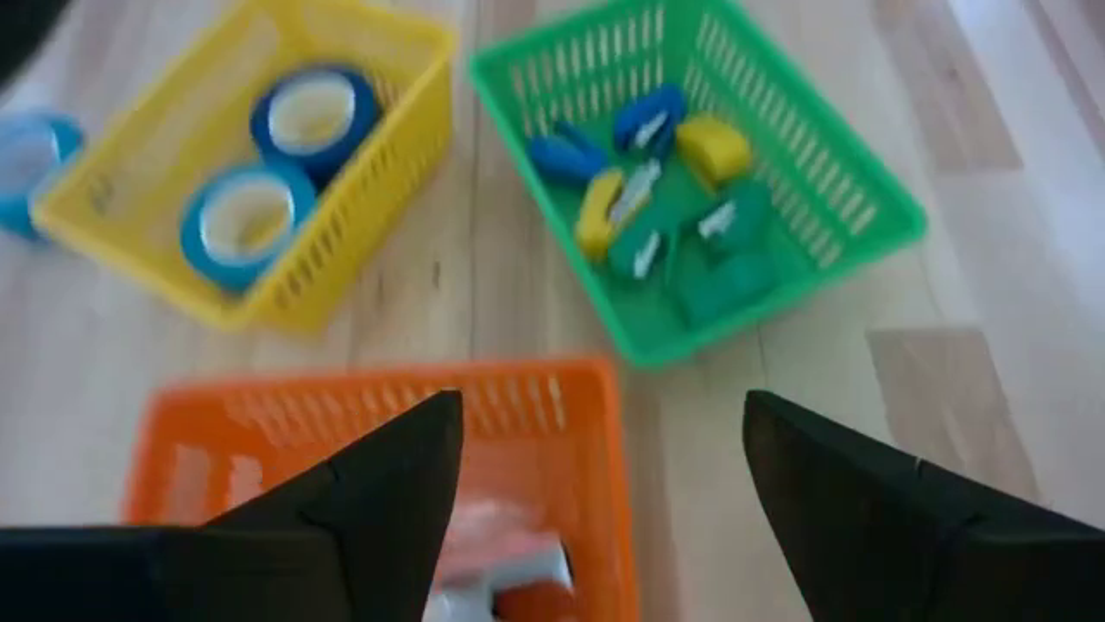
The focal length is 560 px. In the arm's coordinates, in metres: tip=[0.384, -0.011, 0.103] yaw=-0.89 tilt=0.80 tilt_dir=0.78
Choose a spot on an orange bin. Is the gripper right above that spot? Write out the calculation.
Orange bin: pixel (235, 434)
Where the gripper would land: (613, 469)
Gap right in the picture: about -0.138 m
Gap up in the picture: about 0.019 m
Picture right, in the arm's axes = (cos(yaw), sin(yaw)) = (cos(-0.89), sin(-0.89)) = (0.629, -0.777)
Picture up, in the arm's axes = (-sin(yaw), cos(yaw)) = (0.777, 0.629)
Move = gap right * picture right + gap up * picture up = -0.138 * (0.629, -0.777) + 0.019 * (0.777, 0.629) = (-0.072, 0.119) m
New position = tip + move = (0.384, -0.011) + (-0.072, 0.119) = (0.312, 0.108) m
Length of the move = sqrt((-0.072)^2 + 0.119^2) = 0.139 m
Lined up (within 0.02 m)? 0.139 >= 0.02, so no
